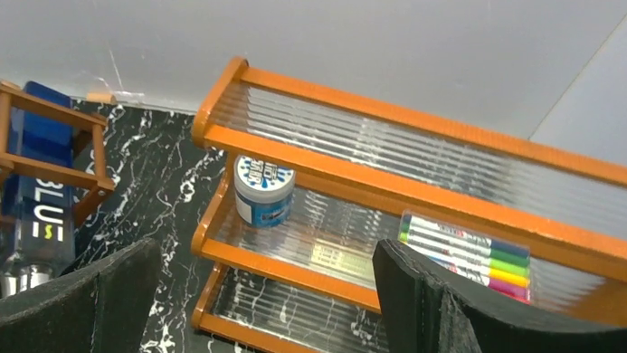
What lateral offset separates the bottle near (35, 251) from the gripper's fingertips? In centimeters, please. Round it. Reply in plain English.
Should be 25cm left.
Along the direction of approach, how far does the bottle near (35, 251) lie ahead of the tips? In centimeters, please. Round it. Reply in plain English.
14cm or so.
